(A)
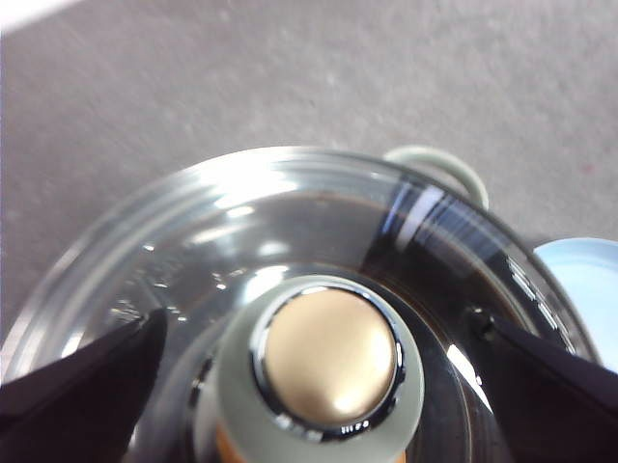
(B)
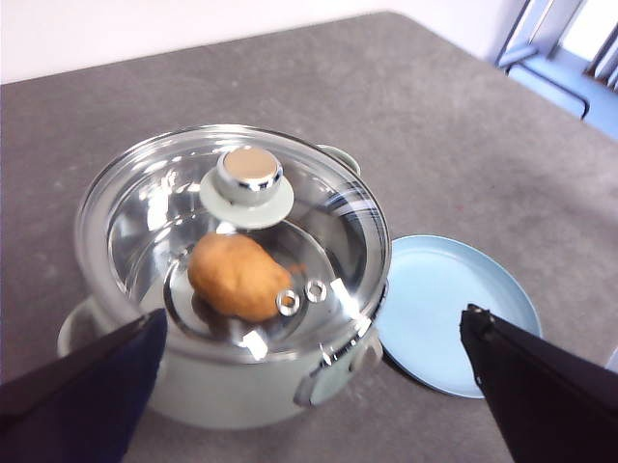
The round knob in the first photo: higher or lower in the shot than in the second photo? lower
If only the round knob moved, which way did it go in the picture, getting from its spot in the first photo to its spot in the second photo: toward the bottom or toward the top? toward the top
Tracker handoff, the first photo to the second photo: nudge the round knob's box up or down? up
